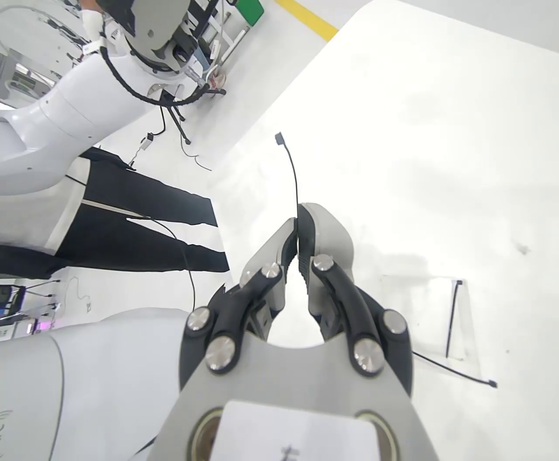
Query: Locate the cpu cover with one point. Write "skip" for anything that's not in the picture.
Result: skip
Query: Distance between the spot at (413, 80) and the spot at (497, 129) please
Report lengths in centimetres.
Result: Around 14.8 centimetres.
Query: At which pixel can you see the table, and how far away, in centimetres? Write "skip" for anything that's not in the picture.
Result: (437, 130), 28.1 centimetres
